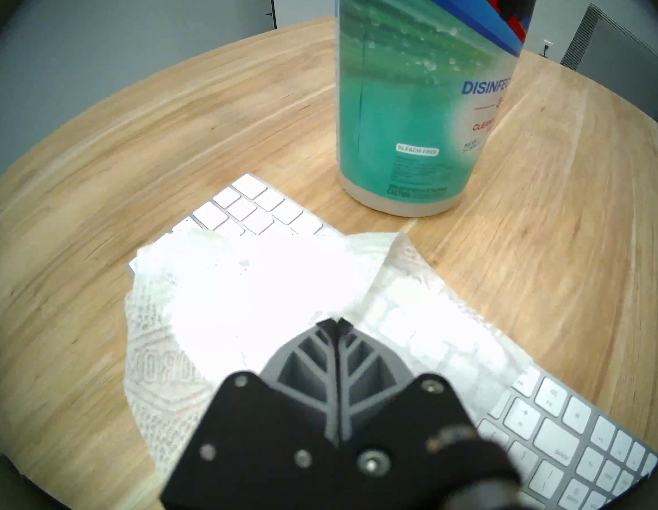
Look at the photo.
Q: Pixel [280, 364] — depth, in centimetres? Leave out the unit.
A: 8.0
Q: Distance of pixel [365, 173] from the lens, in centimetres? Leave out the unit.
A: 17.8
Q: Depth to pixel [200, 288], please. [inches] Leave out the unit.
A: 6.4
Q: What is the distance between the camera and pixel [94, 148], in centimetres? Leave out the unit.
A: 27.5
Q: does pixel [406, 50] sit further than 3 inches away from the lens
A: Yes
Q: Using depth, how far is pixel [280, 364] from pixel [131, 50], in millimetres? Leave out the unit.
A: 1790
